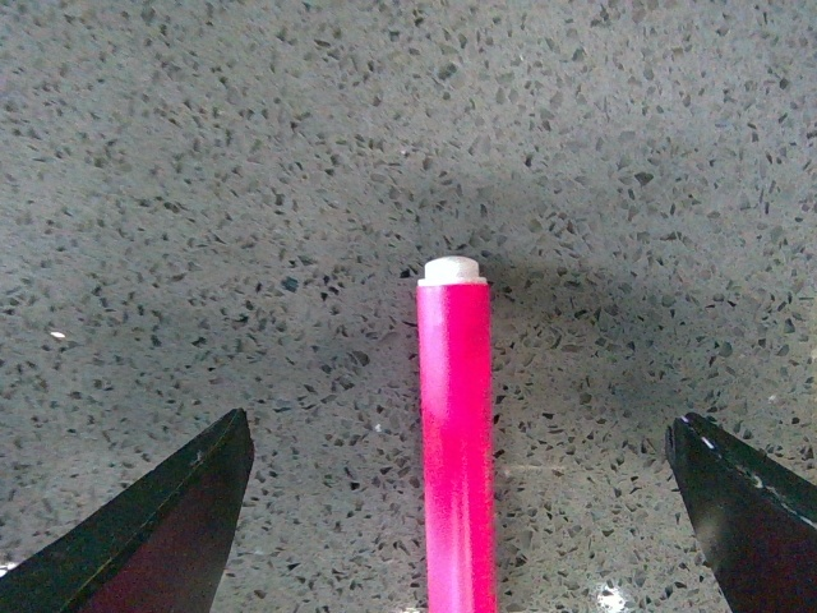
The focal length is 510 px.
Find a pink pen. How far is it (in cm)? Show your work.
Pixel: (452, 293)
Opposite edges: (423, 435), (491, 434)
Apparent span = sqrt((491 - 423)**2 + (435 - 434)**2) = 68 px
True span ~ 1.4 cm
Distance from the camera = focal length * true span / apparent span = 510 * 1.4 / 68 = 10.5 cm
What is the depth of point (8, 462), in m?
0.120
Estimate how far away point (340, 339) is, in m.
0.117
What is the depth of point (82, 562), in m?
0.061
